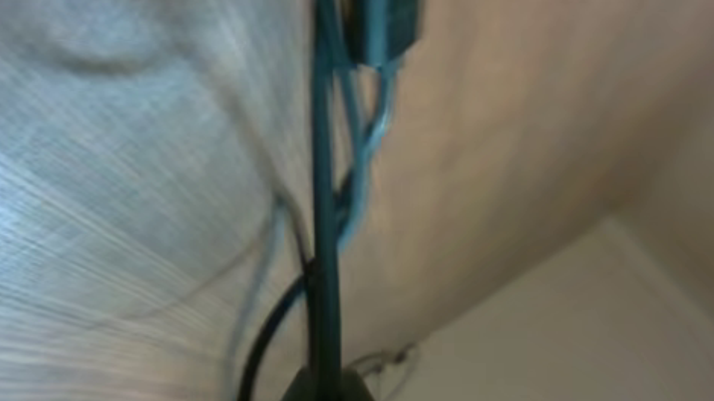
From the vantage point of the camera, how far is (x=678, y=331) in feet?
2.44

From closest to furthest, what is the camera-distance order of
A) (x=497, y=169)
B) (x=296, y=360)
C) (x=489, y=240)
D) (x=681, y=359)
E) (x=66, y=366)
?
(x=66, y=366)
(x=497, y=169)
(x=296, y=360)
(x=489, y=240)
(x=681, y=359)

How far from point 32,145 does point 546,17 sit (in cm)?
18.8

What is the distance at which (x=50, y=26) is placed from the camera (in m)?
0.10

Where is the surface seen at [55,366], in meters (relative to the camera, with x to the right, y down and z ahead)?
(-0.130, 0.071, 0.202)

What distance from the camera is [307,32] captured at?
0.14 metres

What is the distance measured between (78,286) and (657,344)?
813 mm

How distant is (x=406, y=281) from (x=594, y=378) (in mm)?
490

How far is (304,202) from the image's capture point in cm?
21.3

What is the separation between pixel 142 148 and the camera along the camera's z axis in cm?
13.6

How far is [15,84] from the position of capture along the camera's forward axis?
10.2cm

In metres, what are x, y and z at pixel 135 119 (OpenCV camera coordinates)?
(-0.058, -0.021, 0.128)

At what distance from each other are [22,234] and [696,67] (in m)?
0.44

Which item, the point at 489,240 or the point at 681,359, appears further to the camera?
the point at 681,359

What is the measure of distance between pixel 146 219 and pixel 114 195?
0.02m

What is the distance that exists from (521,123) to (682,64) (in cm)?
16.8

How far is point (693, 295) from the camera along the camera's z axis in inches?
29.52

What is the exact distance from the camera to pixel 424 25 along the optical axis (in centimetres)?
16.5

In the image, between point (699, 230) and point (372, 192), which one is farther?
point (699, 230)

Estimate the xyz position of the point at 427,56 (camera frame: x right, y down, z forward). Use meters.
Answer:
(0.025, -0.051, 0.180)

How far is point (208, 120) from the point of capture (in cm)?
14.4

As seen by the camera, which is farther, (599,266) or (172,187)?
(599,266)

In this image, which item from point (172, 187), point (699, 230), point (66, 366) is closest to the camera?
point (172, 187)
